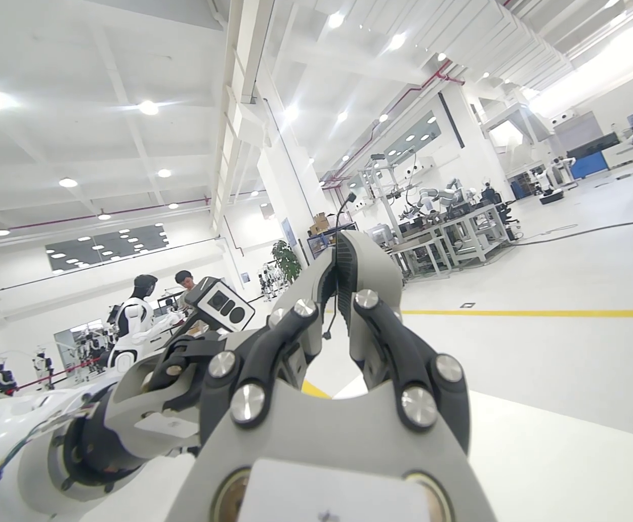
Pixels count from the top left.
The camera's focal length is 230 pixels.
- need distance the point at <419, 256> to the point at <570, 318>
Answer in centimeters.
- 303.5 cm
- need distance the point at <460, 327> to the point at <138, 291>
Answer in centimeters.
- 320.7 cm
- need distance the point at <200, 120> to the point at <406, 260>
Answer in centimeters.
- 744.6 cm
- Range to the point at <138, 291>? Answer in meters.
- 2.551 m
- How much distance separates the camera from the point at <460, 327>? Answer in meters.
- 1.965 m
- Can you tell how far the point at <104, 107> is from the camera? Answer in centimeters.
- 599.6 cm
